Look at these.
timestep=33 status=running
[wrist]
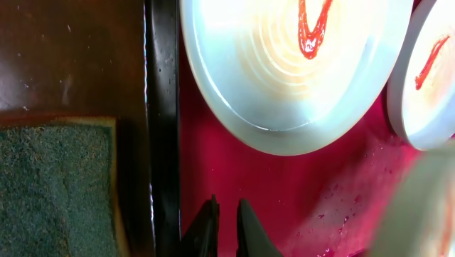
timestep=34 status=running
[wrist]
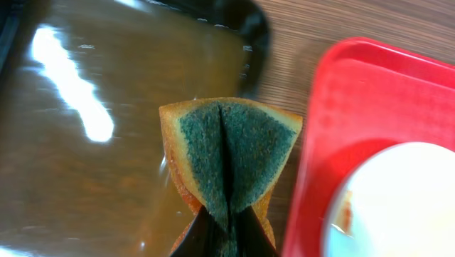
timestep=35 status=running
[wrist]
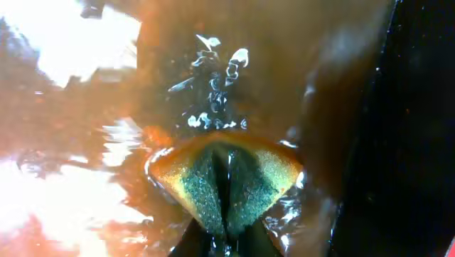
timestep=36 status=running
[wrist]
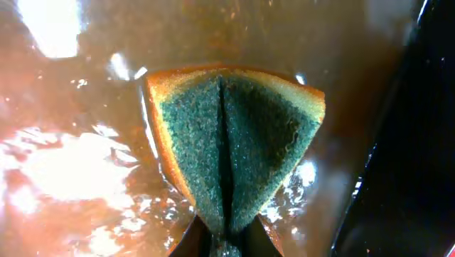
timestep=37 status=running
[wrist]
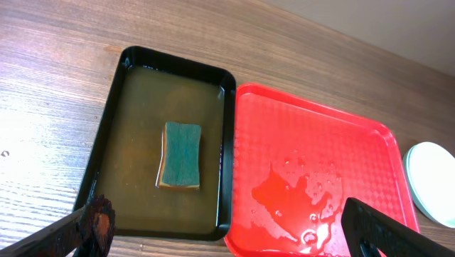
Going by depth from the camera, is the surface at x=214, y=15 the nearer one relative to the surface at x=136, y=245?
Nope
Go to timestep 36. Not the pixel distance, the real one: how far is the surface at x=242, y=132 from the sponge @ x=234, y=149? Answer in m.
0.006
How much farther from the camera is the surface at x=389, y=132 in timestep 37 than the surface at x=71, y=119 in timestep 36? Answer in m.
0.452
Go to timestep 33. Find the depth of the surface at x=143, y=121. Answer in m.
0.132
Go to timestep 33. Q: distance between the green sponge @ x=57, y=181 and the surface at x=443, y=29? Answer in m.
0.348
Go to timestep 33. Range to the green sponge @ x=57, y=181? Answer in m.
0.098
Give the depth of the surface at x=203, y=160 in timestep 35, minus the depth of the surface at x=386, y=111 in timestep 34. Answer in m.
-0.151
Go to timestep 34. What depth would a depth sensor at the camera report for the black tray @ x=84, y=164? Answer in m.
0.176
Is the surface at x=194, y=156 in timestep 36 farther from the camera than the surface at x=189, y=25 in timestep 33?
Nope
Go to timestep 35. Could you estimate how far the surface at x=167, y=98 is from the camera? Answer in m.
0.082
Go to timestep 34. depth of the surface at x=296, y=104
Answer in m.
0.212
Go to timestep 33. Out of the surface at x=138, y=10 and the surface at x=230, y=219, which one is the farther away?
surface at x=230, y=219
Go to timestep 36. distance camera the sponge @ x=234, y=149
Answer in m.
0.072
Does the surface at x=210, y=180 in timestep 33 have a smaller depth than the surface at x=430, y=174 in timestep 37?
Yep
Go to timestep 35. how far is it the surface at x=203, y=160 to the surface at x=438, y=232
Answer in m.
0.074
